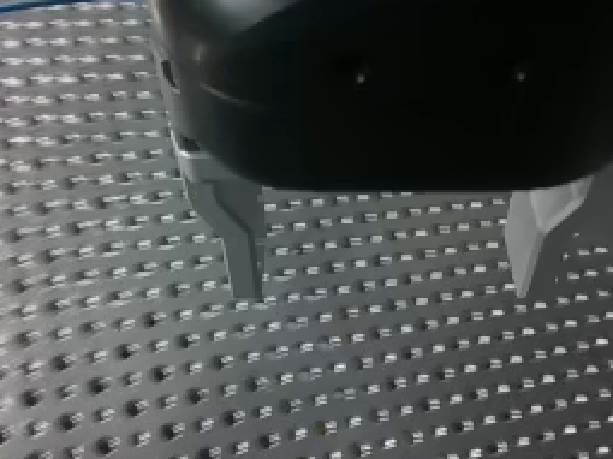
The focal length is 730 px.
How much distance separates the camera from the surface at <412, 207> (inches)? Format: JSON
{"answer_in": 16.9}
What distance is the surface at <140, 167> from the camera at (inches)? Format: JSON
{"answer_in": 15.9}
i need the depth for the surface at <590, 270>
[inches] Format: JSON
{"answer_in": 17.0}
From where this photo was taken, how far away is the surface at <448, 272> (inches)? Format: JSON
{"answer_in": 16.1}
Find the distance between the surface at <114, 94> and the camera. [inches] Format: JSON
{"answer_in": 16.9}
